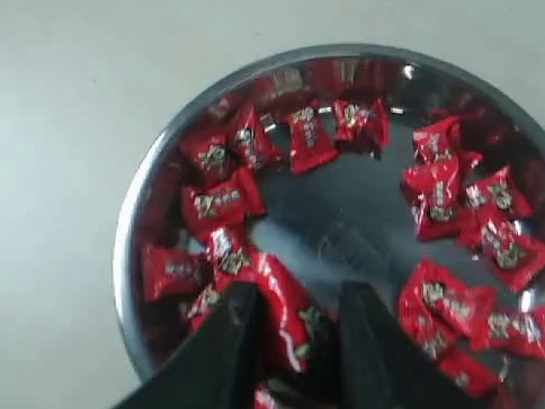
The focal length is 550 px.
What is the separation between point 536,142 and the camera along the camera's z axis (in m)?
0.275

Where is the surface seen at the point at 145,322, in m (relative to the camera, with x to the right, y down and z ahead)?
(-0.060, 0.056, 0.275)

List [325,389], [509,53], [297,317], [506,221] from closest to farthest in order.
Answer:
[325,389]
[297,317]
[506,221]
[509,53]

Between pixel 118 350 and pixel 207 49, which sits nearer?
pixel 118 350

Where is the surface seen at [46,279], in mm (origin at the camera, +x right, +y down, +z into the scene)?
(-125, 41, 321)

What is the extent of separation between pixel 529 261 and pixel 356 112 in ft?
0.401

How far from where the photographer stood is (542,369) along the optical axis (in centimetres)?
25.3

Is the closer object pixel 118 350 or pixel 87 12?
pixel 118 350

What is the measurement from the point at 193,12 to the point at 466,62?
0.590ft

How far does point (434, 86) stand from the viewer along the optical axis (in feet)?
0.985

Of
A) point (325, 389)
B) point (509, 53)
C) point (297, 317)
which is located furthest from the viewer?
point (509, 53)

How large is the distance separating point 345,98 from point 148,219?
132 mm

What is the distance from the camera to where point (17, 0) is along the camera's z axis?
379mm

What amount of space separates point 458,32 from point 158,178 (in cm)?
20.9

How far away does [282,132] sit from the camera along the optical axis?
32.6 cm

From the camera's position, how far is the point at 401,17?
1.151 feet

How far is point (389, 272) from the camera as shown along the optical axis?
302mm

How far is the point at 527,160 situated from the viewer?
0.930ft

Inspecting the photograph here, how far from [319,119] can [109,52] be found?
0.146 meters

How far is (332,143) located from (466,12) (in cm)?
12.9

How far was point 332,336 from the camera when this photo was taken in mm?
96

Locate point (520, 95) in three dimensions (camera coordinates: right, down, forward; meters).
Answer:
(0.151, -0.066, 0.328)

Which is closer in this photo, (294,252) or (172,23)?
(294,252)
